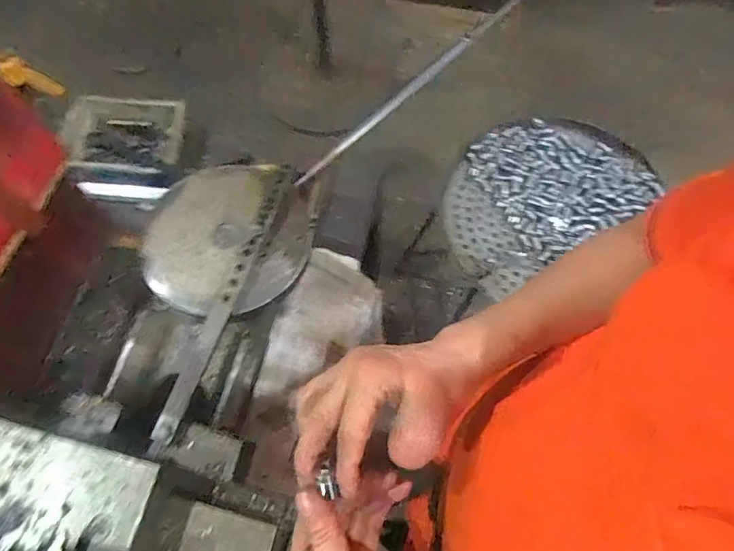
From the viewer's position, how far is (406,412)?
29.3cm

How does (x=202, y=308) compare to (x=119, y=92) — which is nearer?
(x=202, y=308)

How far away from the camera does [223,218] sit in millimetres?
565

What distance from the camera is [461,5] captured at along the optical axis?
1830mm

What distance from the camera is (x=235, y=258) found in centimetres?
54.3

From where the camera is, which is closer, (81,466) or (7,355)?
(81,466)

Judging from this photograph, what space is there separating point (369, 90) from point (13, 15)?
43.88 inches

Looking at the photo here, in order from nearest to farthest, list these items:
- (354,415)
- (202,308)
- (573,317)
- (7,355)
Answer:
(354,415)
(573,317)
(202,308)
(7,355)

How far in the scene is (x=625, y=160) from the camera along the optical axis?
0.863 meters

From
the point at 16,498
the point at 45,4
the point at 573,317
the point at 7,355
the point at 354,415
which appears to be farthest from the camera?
the point at 45,4

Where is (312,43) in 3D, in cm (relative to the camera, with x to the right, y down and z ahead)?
(-17.3, -74.2, 157.2)

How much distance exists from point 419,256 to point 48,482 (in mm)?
1133

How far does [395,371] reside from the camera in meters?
0.299

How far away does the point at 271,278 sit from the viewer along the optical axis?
0.548 metres

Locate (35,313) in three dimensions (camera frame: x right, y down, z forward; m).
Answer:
(-0.419, 0.049, 0.622)

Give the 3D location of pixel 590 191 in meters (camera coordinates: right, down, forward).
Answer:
(0.388, -0.146, 0.856)

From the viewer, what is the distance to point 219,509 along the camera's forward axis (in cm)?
44.5

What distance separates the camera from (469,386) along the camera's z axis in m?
0.315

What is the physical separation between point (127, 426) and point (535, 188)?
2.368 feet

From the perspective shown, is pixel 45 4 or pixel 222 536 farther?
pixel 45 4

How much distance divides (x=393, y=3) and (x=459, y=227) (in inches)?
57.15

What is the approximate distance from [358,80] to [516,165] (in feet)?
3.270

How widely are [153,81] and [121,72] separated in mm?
96
